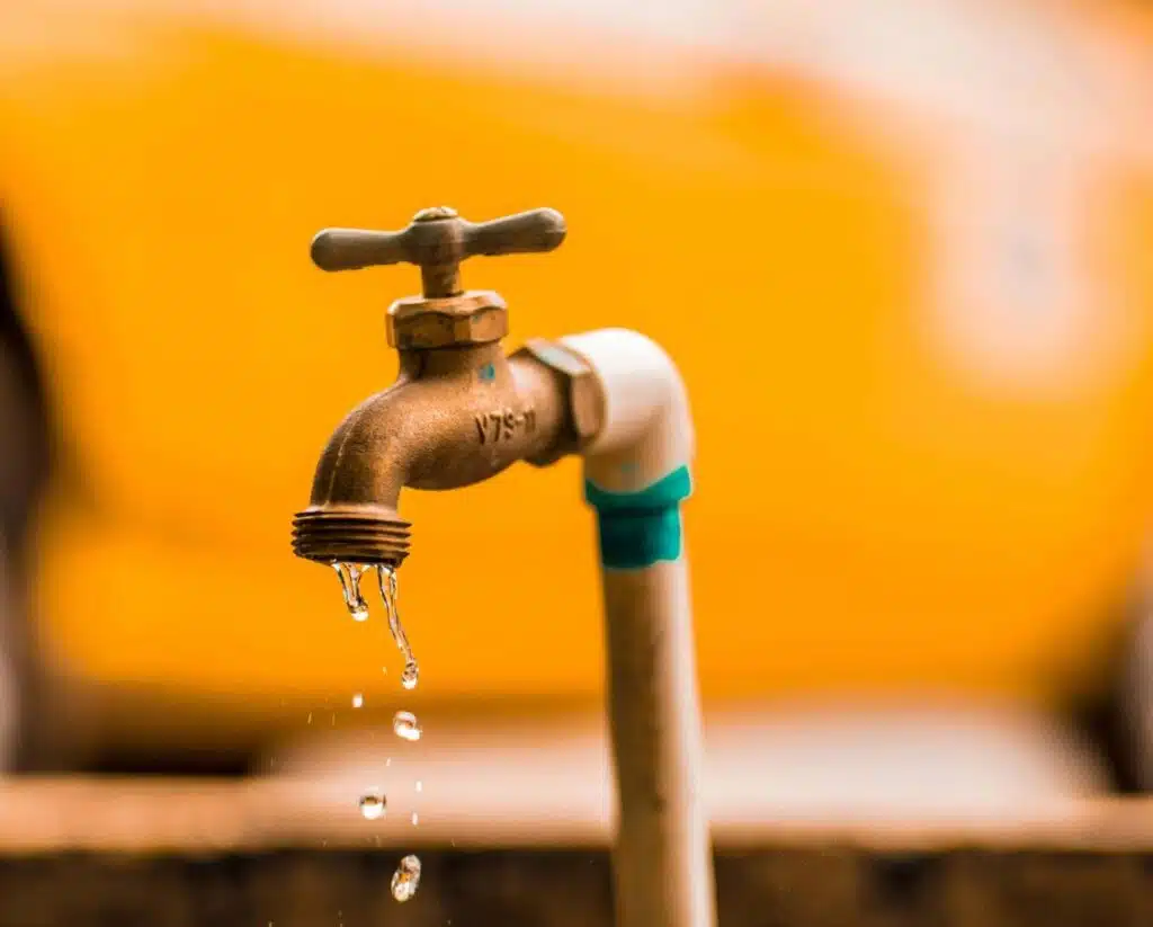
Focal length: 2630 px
### open gripper how much for the brass faucet at column 441, row 386?
A) 4.0 centimeters
B) 7.2 centimeters
B) 7.2 centimeters

### Could a parallel gripper set to 5 centimeters close around the green tape on pipe at column 640, row 522?
A) Yes
B) No
A) Yes

### How far off is the hex nut on faucet at column 573, row 395 from whoever took this picture?
A) 151.6 centimeters
B) 96.6 centimeters
C) 237.7 centimeters
D) 61.6 centimeters
D) 61.6 centimeters

### how far is the cross-shaped faucet handle at column 439, row 243 from the brass faucet at column 441, row 386 in real life
A) 3.3 centimeters
B) 7.0 centimeters
C) 32.7 centimeters
D) 15.2 centimeters
A) 3.3 centimeters

